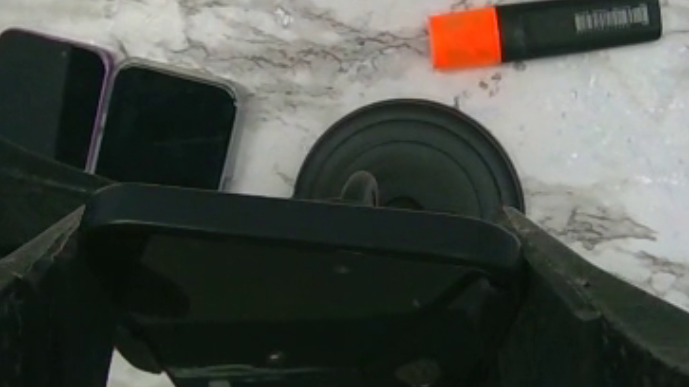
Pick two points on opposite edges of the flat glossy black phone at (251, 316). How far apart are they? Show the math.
True size ≈ 7.0 cm
Endpoints: (113, 301), (501, 345)
Apparent size = √((501 − 113)² + (345 − 301)²) = 390 px
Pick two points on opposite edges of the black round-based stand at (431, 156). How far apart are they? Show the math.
True size ≈ 9.6 cm
Endpoints: (315, 144), (513, 165)
Apparent size = √((513 − 315)² + (165 − 144)²) = 199 px
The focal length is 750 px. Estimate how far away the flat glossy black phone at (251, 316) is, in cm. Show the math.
Distance from the camera = focal length × true size ÷ apparent size = 750 × 7.0 ÷ 390 = 13.5 cm
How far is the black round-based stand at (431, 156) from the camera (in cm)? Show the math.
Distance from the camera = focal length × true size ÷ apparent size = 750 × 9.6 ÷ 199 = 36.2 cm
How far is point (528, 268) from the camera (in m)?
0.11
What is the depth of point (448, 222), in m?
0.11
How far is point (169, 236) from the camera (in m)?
0.11
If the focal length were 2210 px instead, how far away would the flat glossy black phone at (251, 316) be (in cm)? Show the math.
Distance from the camera = focal length × true size ÷ apparent size = 2210 × 7.0 ÷ 390 = 39.7 cm
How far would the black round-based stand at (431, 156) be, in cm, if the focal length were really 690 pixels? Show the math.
Distance from the camera = focal length × true size ÷ apparent size = 690 × 9.6 ÷ 199 = 33.3 cm
